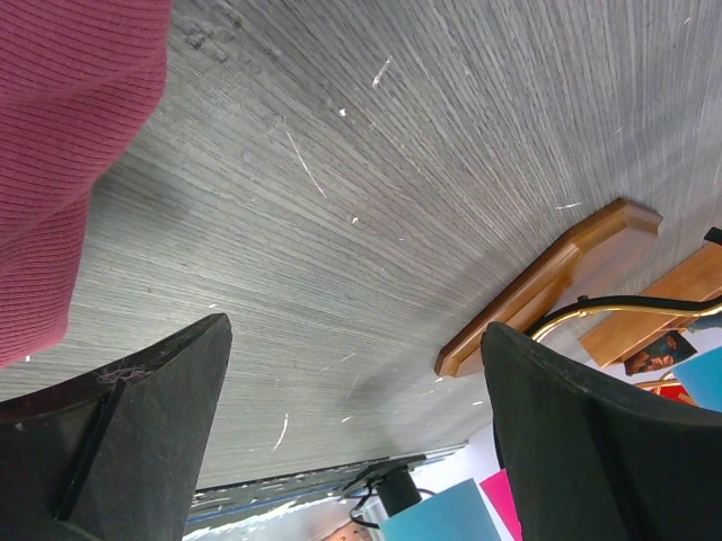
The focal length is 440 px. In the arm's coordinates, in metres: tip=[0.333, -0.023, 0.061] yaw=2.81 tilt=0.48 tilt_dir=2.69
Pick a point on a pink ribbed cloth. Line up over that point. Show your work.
Pink ribbed cloth: pixel (81, 61)
Where the gripper would land: (296, 221)
Offset right in the image ≈ -0.043 m
Offset up in the image ≈ 0.090 m
Image right, in the arm's axes = (cos(yaw), sin(yaw)) = (cos(2.81), sin(2.81)) = (-0.946, 0.326)
Image up, in the arm's axes = (-sin(yaw), cos(yaw)) = (-0.326, -0.946)
Move = offset right · image right + offset up · image up = -0.043 · (-0.946, 0.326) + 0.090 · (-0.326, -0.946) = (0.011, -0.099) m
Target = tip + move = (0.333, -0.023) + (0.011, -0.099) = (0.344, -0.122) m
Distance to move = √(0.011² + (-0.099)²) = 0.100 m
Lined up before the move (within 0.02 m)? 0.100 ≥ 0.02, so no
